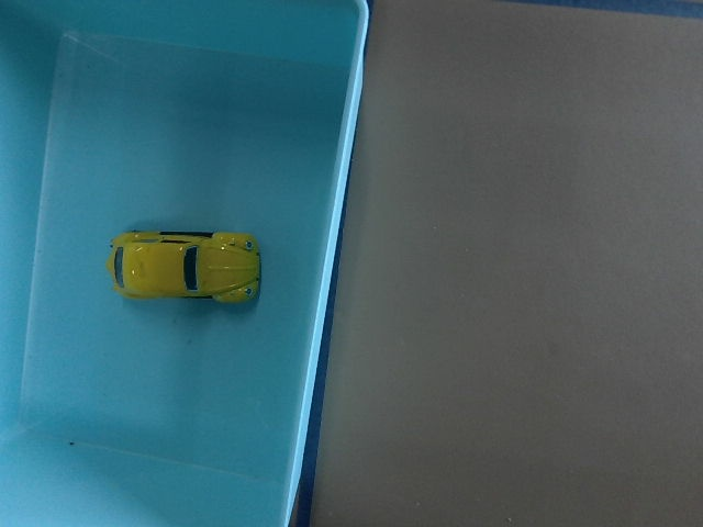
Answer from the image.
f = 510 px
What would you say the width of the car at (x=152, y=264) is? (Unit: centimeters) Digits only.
4.6

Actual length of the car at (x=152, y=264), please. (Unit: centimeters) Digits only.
10.4

